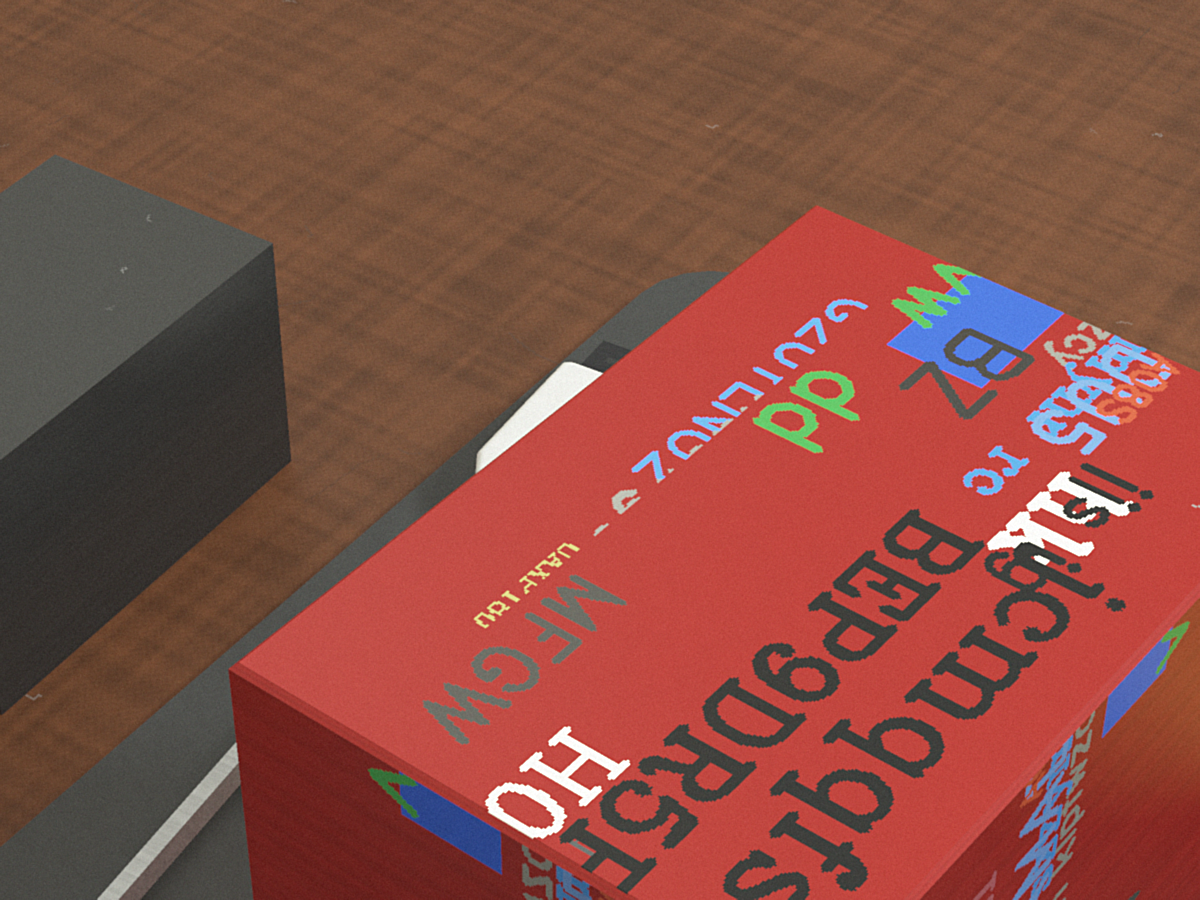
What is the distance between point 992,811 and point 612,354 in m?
0.19

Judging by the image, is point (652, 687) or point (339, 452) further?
point (339, 452)

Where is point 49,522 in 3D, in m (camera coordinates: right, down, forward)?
(-0.076, 0.010, 0.404)

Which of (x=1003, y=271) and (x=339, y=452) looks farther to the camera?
(x=1003, y=271)

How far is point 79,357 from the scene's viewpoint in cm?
40.6

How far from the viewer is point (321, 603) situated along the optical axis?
0.30 meters

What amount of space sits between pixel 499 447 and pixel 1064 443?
0.14 metres

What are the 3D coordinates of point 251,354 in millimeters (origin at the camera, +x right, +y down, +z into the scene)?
(-51, -14, 433)

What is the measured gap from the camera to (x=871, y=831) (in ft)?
0.90

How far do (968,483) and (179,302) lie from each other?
0.476ft

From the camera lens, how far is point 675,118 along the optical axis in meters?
0.53

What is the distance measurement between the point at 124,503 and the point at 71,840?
53 mm

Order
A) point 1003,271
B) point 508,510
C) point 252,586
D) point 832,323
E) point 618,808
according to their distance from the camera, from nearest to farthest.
point 618,808 → point 508,510 → point 832,323 → point 252,586 → point 1003,271

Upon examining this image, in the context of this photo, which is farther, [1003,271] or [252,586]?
[1003,271]

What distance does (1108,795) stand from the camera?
30.3 centimetres

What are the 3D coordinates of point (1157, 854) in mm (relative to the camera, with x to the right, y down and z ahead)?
(62, 45, 327)

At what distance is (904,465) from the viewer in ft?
1.03

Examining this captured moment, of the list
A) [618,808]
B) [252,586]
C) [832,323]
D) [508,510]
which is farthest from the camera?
[252,586]

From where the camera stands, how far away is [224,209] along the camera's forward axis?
19.89 inches

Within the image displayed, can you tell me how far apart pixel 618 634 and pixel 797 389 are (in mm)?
44

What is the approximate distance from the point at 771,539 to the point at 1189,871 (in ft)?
0.24

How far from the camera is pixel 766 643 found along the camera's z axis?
0.29 m

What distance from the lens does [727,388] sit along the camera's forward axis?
325 millimetres
